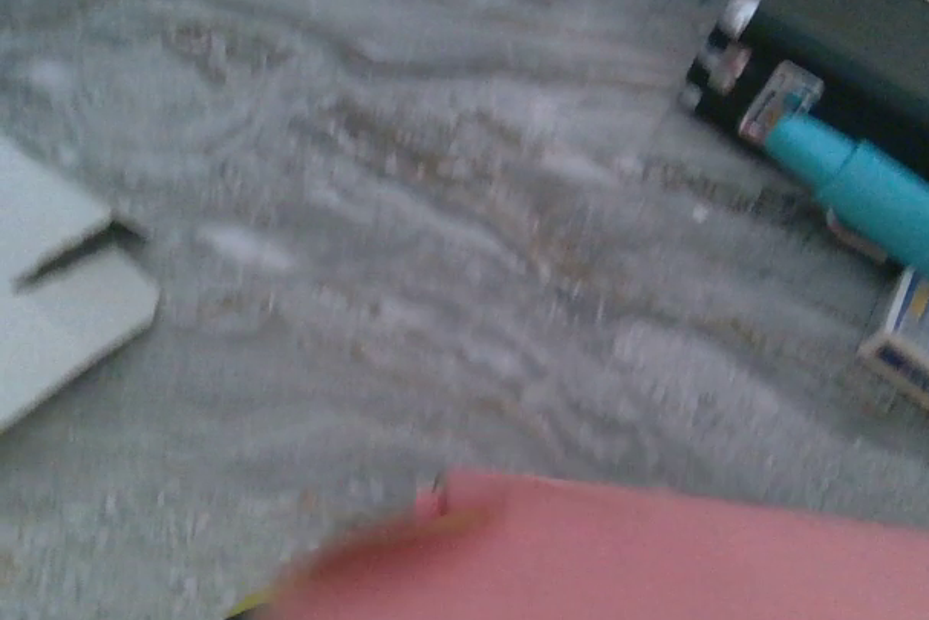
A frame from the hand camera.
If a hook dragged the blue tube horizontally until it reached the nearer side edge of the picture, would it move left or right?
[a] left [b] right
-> b
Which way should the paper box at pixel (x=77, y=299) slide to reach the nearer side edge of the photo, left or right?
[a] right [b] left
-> b
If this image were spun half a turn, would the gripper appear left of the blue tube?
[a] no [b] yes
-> a
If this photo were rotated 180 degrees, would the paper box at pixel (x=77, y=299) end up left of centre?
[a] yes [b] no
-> b
